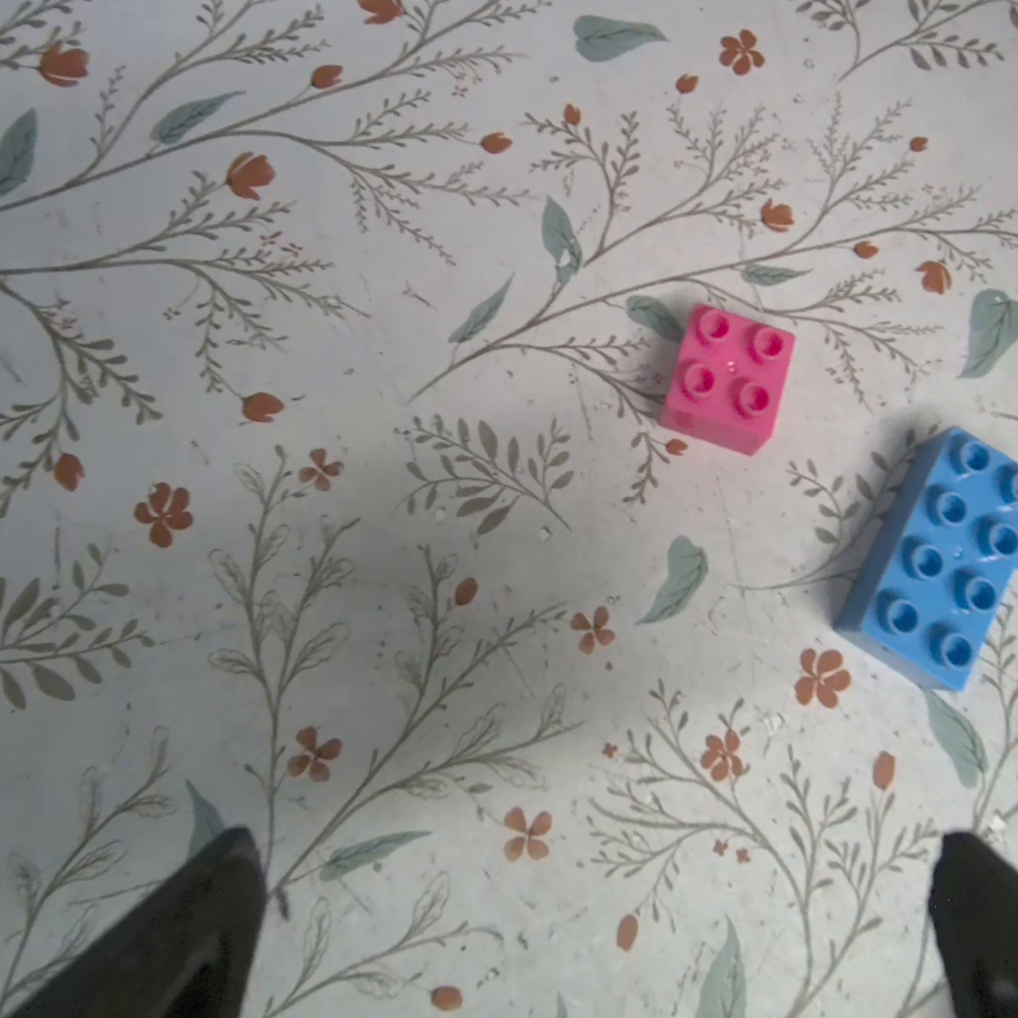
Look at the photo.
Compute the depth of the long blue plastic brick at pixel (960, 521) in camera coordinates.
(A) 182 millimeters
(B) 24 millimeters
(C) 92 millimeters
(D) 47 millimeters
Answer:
A
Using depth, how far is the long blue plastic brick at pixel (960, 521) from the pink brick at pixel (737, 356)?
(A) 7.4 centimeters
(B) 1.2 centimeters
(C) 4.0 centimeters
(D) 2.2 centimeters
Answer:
A
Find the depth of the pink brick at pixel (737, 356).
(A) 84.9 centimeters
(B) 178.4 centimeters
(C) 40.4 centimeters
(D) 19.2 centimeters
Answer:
D
